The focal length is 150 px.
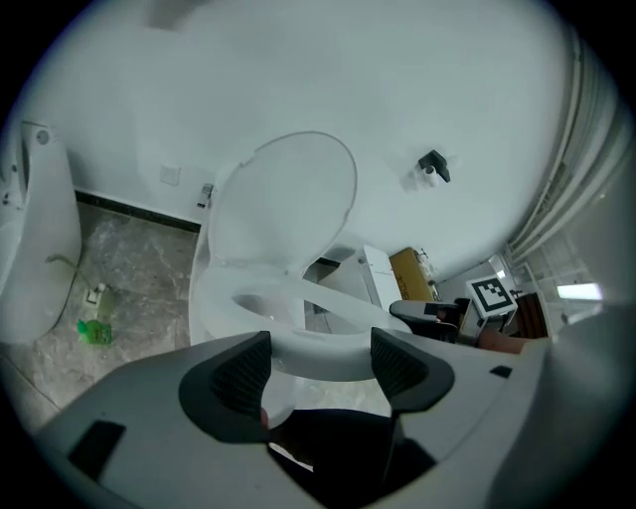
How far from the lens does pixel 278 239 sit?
409 mm

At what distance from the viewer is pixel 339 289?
995 millimetres

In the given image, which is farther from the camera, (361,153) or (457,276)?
(457,276)

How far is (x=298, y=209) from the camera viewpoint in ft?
1.171

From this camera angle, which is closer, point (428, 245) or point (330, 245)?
point (330, 245)

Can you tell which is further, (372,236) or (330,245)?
(372,236)

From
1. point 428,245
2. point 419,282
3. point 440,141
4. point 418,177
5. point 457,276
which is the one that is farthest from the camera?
point 457,276

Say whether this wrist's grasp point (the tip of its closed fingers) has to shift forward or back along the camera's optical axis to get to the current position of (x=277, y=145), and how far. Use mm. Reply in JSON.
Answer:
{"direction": "forward", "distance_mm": 122}

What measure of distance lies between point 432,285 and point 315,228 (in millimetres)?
1401

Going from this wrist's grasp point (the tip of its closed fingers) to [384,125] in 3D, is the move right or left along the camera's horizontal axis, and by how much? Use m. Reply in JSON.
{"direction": "right", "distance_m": 0.231}

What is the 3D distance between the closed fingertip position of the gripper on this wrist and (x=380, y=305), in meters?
0.755

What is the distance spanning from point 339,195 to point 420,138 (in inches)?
20.54

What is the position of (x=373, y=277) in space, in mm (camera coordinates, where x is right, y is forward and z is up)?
(301, 812, -123)

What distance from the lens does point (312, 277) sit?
116.2 cm

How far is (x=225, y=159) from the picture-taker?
1.468ft

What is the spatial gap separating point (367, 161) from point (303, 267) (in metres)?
0.517

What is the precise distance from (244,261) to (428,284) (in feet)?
4.837

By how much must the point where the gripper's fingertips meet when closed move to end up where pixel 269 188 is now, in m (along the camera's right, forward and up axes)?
(-0.112, 0.182, 0.196)

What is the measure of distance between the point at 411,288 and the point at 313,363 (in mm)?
1425

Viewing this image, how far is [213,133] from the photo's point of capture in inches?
14.08

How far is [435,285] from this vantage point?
1304 mm

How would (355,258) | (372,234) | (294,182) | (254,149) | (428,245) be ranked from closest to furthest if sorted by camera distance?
(254,149) → (294,182) → (355,258) → (372,234) → (428,245)

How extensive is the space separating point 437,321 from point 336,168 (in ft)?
1.107

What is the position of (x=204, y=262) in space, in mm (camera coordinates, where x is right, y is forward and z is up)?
(-316, 353, -19)

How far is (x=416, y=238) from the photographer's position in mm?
1189

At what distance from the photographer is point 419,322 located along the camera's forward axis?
18.1cm

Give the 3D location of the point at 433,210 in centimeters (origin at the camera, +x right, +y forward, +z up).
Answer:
(80.8, 89.1, 32.4)
